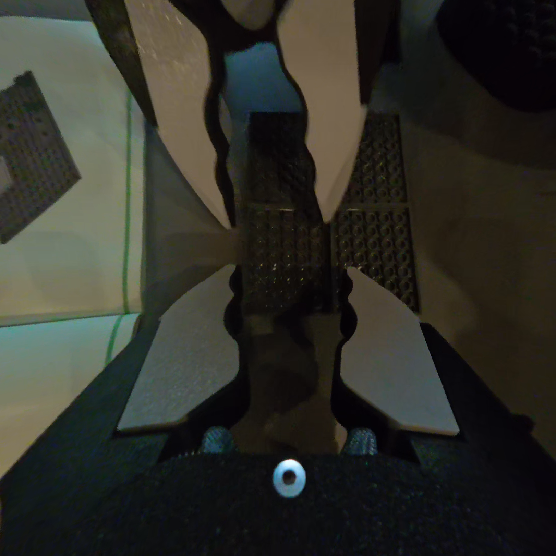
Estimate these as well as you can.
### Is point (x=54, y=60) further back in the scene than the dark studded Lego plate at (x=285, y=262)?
Yes

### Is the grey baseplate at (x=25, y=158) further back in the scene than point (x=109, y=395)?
Yes

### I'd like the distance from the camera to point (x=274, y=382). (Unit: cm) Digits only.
14.8

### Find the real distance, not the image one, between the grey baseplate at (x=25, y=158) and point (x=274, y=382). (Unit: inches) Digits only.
7.5

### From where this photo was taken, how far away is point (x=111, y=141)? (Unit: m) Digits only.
0.176

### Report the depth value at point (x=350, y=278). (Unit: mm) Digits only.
113

